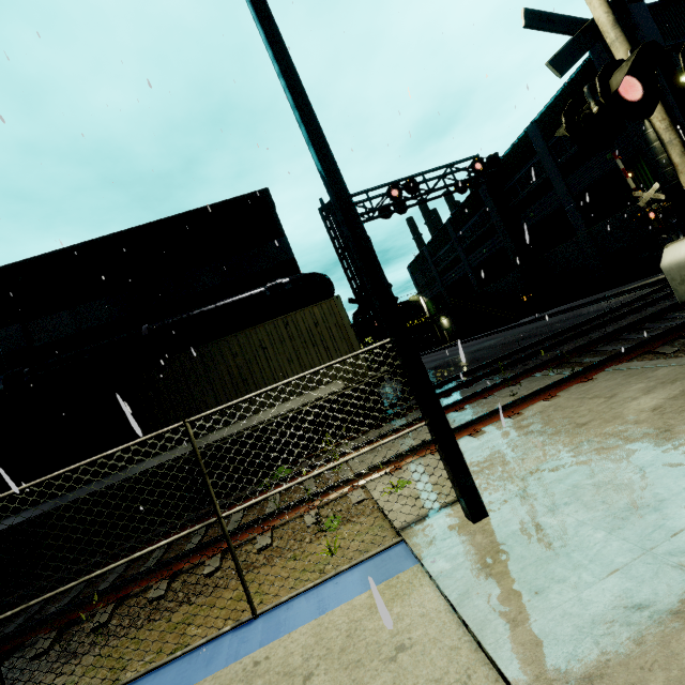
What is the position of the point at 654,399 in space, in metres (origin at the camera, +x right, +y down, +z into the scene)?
(4.01, 0.74, 4.41)

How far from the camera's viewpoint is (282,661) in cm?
272

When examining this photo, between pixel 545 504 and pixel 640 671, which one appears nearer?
pixel 640 671

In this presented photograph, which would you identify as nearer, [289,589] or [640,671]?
[640,671]

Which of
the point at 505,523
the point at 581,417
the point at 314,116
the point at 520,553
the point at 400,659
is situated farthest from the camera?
the point at 581,417

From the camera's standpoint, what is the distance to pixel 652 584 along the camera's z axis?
2000 mm

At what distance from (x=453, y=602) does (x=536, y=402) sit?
187 inches

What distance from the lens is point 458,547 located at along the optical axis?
3064 millimetres

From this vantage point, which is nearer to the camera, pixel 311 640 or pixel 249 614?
pixel 311 640

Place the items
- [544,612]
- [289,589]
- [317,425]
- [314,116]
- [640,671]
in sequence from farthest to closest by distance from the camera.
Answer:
[317,425], [314,116], [289,589], [544,612], [640,671]

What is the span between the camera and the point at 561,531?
2.74 metres

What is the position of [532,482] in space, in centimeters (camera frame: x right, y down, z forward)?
(202, 149, 364)

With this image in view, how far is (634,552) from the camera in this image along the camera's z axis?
2266mm

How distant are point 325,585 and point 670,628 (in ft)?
8.99

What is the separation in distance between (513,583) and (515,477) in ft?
5.43

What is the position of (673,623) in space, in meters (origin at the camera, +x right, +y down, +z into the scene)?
(1.70, 1.44, 1.75)

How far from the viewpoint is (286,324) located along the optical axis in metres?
10.2

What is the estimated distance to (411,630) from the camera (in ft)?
8.22

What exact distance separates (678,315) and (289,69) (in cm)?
1089

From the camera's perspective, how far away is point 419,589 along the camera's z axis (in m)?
2.90

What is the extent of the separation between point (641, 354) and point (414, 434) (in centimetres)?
472

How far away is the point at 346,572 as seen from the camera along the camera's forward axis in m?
3.59

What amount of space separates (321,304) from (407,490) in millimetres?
6713
